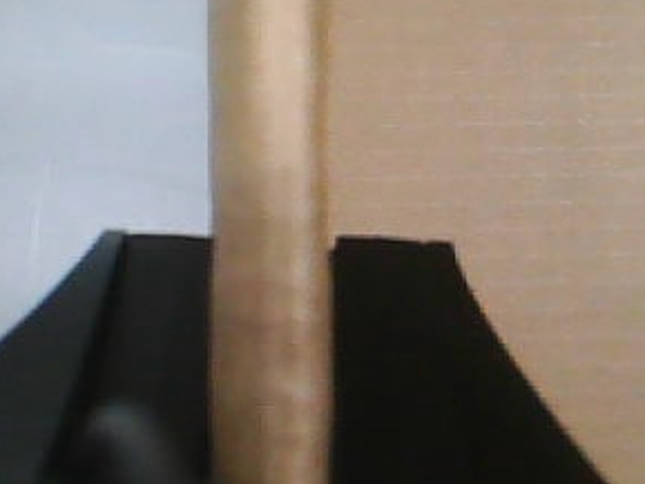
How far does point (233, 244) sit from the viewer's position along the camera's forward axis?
9.0 centimetres

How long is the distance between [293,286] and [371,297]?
0.057 feet

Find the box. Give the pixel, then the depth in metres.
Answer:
(568, 152), 0.309 metres

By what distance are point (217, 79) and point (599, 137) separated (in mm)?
237

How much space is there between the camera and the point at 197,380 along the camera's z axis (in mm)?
94

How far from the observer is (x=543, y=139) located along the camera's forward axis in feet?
1.01

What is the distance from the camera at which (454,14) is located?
30.9cm

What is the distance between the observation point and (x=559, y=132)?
1.012 ft

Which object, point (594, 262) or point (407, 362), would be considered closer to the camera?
point (407, 362)

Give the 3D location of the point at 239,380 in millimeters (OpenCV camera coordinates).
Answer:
(-6, 11, 88)

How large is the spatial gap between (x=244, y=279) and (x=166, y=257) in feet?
0.07

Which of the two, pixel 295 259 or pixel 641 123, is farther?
pixel 641 123

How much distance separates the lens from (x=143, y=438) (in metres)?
0.09

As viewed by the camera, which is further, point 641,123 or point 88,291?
point 641,123

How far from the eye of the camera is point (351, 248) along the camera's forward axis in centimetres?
11.2

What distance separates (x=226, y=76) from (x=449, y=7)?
0.756ft

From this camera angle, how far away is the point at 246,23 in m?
0.09

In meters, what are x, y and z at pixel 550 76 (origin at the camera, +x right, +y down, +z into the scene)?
(0.063, -0.046, 0.309)
